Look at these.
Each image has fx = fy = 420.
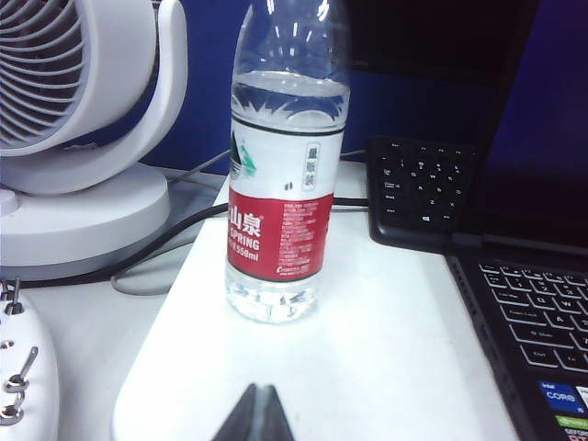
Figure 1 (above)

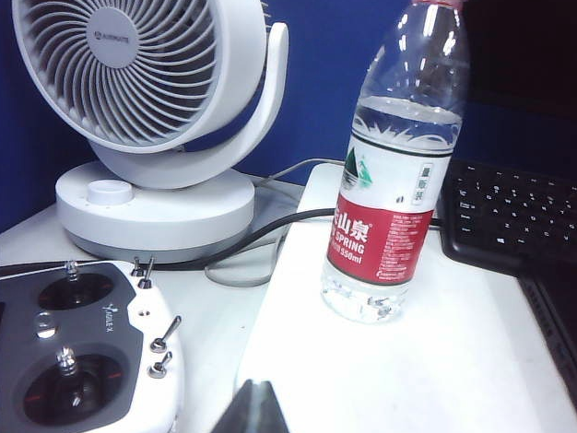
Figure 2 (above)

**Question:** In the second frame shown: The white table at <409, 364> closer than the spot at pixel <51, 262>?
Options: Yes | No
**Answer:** Yes

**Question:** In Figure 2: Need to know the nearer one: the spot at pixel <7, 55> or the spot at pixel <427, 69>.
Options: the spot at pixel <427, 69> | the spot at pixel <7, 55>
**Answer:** the spot at pixel <427, 69>

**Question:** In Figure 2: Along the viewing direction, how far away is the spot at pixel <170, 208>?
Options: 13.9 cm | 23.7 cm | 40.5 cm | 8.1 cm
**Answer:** 40.5 cm

